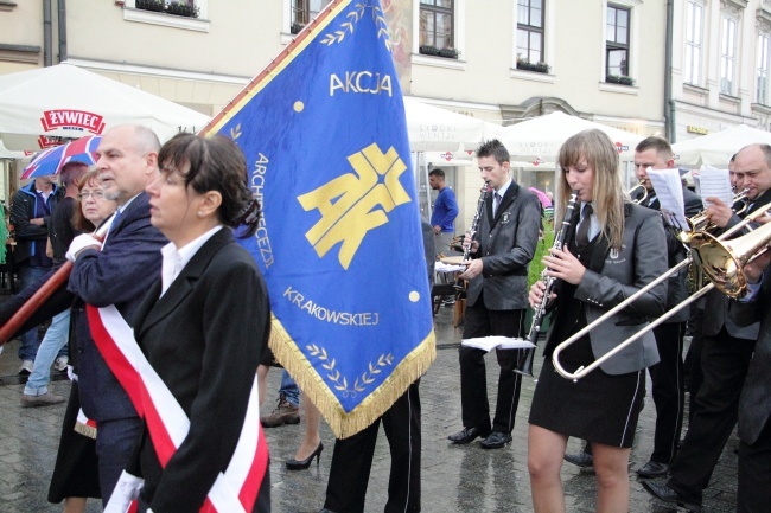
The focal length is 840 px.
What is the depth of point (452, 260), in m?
10.03
